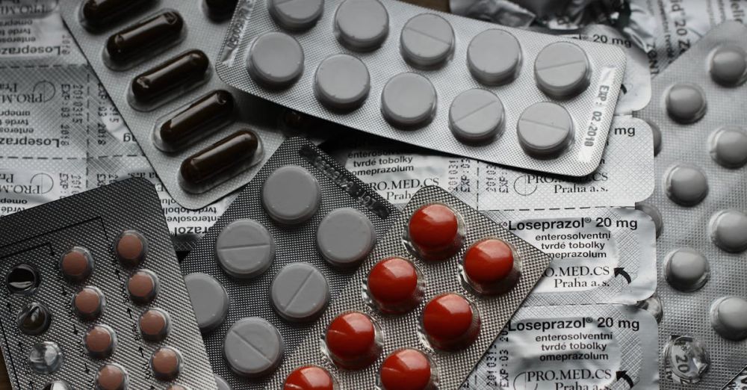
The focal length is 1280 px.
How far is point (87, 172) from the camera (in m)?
0.287
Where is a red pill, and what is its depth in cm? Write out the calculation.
Pixel: (352, 341)
Edge pixels: (345, 313), (360, 368)
Span in pixels = √((360 − 345)² + (368 − 313)²) = 57 px
True span ≈ 1.2 cm
Depth = focal length × true span / span in pixels = 1280 × 1.2 / 57 = 26.9 cm
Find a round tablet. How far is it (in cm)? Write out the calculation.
Pixel: (253, 347)
Edge pixels: (237, 320), (268, 373)
Span in pixels = √((268 − 237)² + (373 − 320)²) = 61 px
True span ≈ 1.3 cm
Depth = focal length × true span / span in pixels = 1280 × 1.3 / 61 = 27.3 cm
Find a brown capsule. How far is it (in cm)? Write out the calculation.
Pixel: (219, 161)
Edge pixels: (180, 183), (258, 138)
Span in pixels = √((258 − 180)² + (183 − 138)²) = 90 px
True span ≈ 2.0 cm
Depth = focal length × true span / span in pixels = 1280 × 2.0 / 90 = 28.4 cm
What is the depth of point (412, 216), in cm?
27.2
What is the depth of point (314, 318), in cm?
27.2
